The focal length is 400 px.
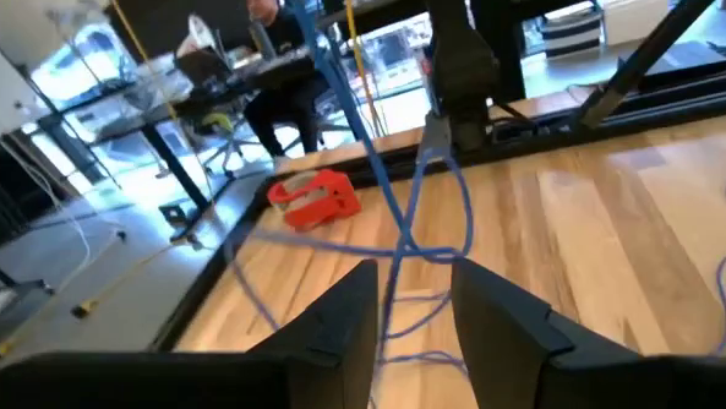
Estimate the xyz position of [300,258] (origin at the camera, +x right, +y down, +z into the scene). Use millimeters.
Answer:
(-83, 73, 533)

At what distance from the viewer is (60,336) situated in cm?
228.7

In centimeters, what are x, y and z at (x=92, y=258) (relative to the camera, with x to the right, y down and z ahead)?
(-207.0, 41.8, 307.5)

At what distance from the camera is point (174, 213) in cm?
310.8

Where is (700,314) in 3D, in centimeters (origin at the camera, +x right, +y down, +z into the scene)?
(25.0, 8.1, 27.9)

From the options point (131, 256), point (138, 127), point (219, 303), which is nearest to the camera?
point (219, 303)

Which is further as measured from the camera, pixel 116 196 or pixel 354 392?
pixel 116 196

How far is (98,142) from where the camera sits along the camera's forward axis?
238.0 centimetres

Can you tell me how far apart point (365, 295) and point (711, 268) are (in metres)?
0.359

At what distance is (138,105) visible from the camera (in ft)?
8.530

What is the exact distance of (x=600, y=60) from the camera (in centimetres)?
256.9

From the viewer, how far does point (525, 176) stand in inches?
19.52

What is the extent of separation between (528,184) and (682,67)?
27.2 centimetres

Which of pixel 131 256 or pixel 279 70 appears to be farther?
pixel 131 256

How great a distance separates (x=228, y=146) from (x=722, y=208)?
3599mm

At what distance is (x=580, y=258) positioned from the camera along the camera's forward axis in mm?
360

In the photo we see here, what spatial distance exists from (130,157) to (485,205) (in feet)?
14.466

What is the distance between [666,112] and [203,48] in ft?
7.536

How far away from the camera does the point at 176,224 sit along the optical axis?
302.9 cm

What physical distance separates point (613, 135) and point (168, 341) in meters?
0.606

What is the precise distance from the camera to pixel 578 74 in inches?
99.28

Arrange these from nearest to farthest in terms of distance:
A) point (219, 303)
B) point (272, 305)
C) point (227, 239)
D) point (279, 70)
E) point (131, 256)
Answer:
1. point (272, 305)
2. point (219, 303)
3. point (227, 239)
4. point (279, 70)
5. point (131, 256)

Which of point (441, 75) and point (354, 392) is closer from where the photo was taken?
point (354, 392)
